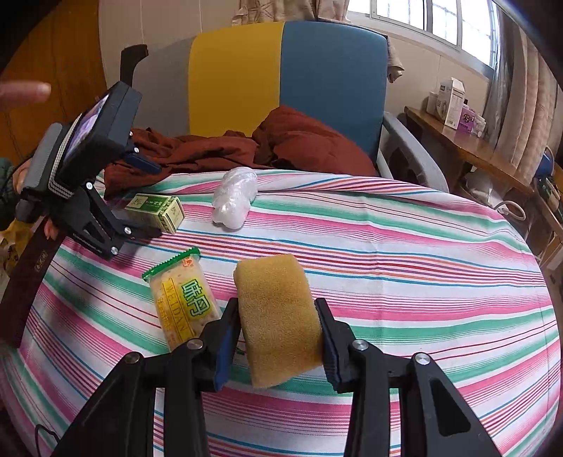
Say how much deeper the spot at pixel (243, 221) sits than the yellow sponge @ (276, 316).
11.8 cm.
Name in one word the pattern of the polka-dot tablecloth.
Striped
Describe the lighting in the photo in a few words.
Bright indoor daylight from a window.
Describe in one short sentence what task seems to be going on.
A gripper is holding a brown bottle-like object above a table.
